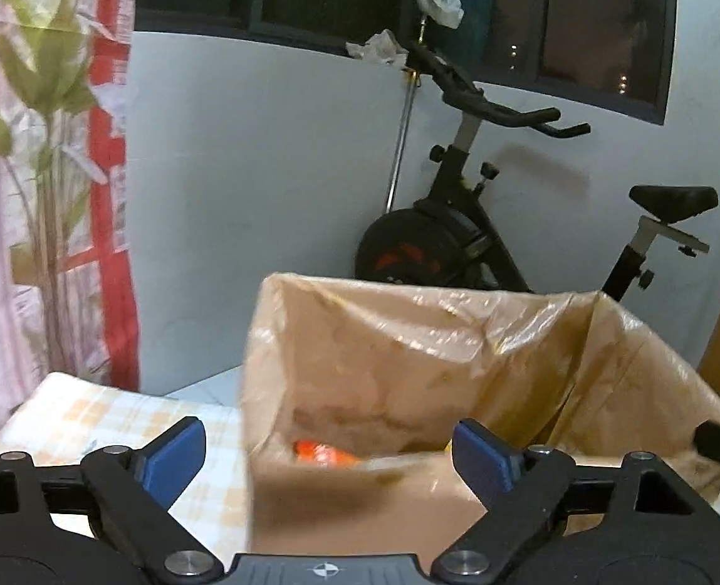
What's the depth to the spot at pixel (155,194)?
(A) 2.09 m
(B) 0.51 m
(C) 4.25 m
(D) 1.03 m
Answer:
D
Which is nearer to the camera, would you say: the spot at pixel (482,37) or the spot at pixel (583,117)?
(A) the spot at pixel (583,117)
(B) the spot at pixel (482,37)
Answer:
A
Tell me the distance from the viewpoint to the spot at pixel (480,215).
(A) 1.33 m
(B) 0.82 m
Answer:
A
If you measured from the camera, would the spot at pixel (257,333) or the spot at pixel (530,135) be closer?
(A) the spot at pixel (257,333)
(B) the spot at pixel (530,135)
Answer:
A
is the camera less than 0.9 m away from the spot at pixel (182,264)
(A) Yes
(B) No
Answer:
B
